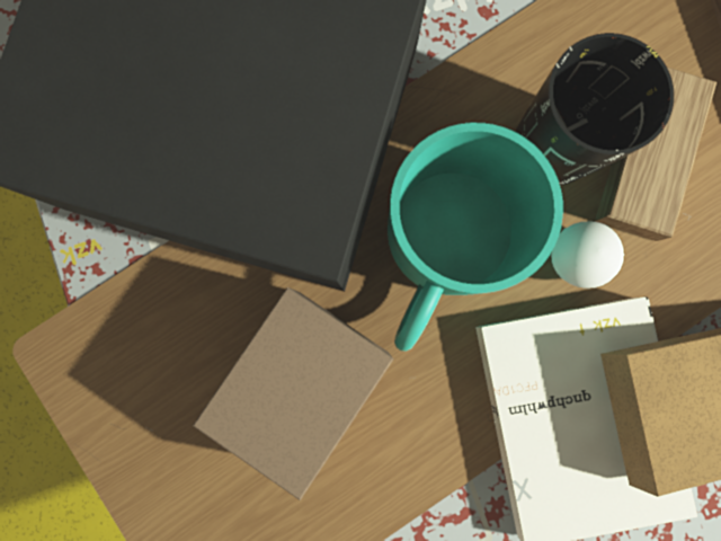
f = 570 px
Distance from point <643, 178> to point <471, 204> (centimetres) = 10.3
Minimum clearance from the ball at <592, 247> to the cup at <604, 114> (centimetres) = 2.6
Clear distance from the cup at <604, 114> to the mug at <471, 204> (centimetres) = 1.3
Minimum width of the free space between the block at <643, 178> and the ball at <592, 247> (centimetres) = 0.7
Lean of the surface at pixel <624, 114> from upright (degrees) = 3
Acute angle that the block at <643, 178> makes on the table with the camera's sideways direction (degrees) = 72
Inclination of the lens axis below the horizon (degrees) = 85
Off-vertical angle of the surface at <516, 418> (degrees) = 90
